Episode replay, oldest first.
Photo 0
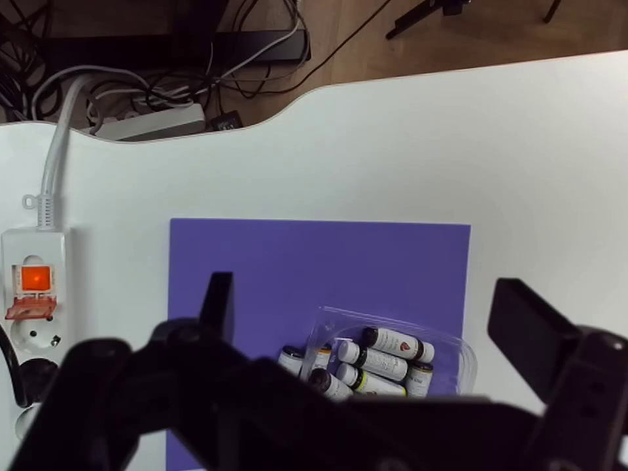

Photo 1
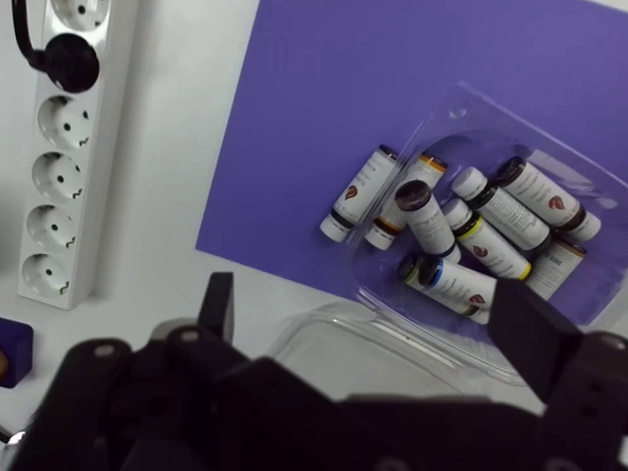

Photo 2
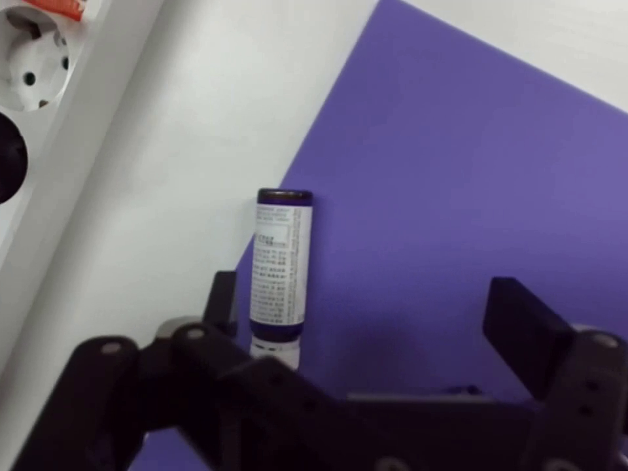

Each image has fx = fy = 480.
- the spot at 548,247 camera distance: 0.214 metres
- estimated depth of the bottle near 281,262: 0.201 metres
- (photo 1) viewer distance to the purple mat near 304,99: 0.358 metres
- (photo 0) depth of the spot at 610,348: 0.119 metres
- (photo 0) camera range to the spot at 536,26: 1.556 metres
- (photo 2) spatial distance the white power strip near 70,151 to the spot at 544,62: 0.203 metres
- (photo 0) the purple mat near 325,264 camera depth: 0.498 metres
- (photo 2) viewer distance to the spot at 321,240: 0.219 metres
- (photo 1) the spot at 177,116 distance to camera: 0.366 metres
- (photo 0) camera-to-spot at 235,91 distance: 1.292 metres
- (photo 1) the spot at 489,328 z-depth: 0.168 metres
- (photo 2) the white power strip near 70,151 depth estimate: 0.198 metres
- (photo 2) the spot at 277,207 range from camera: 0.198 metres
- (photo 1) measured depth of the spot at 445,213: 0.365 metres
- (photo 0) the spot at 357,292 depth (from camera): 0.513 metres
